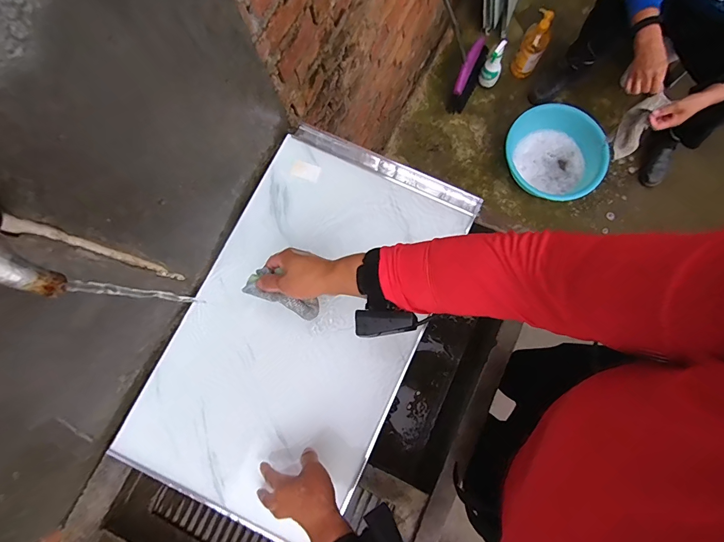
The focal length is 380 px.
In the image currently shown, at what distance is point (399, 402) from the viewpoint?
787mm

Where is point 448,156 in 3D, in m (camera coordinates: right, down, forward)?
(0.351, -0.461, 1.502)

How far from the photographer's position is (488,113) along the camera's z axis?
1.52 meters

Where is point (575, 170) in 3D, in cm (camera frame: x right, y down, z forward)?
(86.3, -40.4, 147.5)

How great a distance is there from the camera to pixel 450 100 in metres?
1.55

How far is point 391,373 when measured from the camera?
61.2cm

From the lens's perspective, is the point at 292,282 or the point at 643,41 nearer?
the point at 292,282

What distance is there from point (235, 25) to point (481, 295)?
0.44 metres

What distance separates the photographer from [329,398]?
0.62 meters

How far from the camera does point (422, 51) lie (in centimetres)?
141.5

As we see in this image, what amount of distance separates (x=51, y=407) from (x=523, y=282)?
56.8cm

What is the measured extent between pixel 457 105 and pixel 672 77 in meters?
0.86

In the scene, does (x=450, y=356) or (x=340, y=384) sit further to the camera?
(x=450, y=356)

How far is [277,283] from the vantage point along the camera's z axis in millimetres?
493

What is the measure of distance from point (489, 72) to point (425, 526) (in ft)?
5.05

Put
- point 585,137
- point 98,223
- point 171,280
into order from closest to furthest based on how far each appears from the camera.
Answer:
point 98,223, point 171,280, point 585,137

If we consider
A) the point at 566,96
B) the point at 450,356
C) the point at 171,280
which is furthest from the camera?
the point at 566,96

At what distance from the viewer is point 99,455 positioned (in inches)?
24.46

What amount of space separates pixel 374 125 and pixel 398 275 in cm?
98.6

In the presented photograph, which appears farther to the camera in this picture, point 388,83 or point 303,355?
point 388,83

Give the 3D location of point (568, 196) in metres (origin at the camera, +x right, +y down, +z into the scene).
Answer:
(0.819, -0.296, 1.446)

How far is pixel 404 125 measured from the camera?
5.034 ft

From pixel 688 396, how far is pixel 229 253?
2.045 ft
